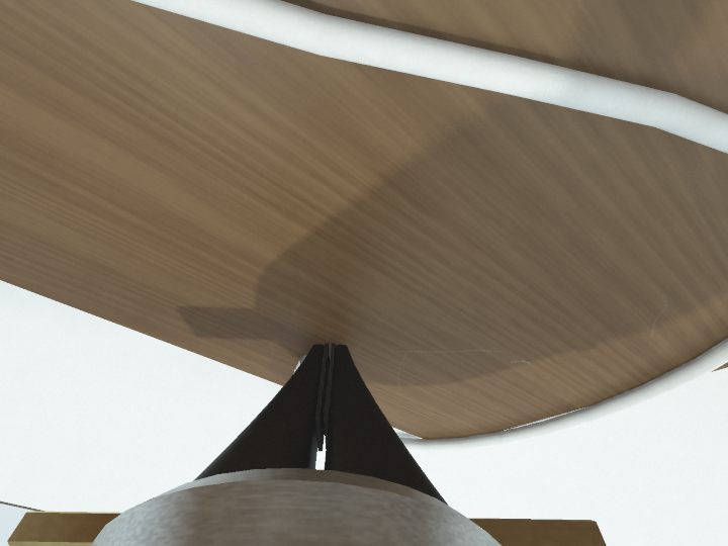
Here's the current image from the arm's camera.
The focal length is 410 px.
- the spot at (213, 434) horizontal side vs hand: left
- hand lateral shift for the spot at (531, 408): right by 70 mm
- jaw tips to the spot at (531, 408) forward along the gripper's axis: 10 mm
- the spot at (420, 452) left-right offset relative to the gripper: right by 36 mm
